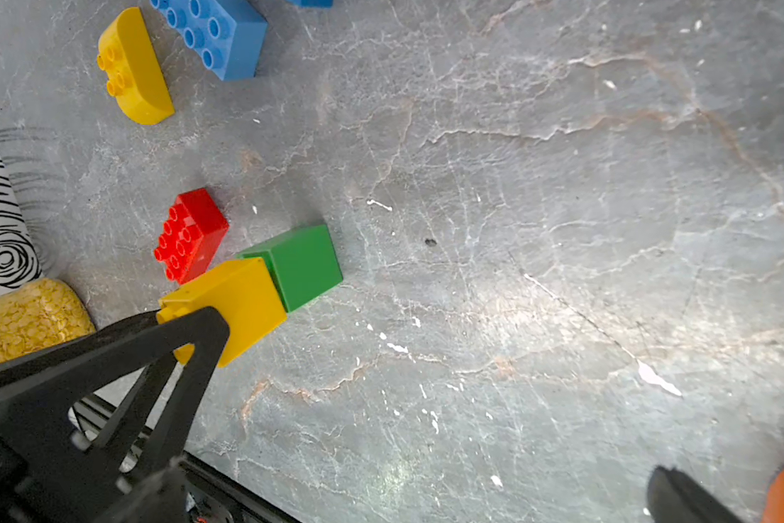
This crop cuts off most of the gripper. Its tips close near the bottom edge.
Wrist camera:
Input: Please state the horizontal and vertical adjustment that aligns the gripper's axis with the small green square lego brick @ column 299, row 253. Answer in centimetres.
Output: left: 6.3 cm, then down: 3.1 cm
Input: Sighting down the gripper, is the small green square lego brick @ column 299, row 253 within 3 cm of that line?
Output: no
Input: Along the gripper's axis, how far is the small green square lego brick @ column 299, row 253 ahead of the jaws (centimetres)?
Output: ~14.5 cm
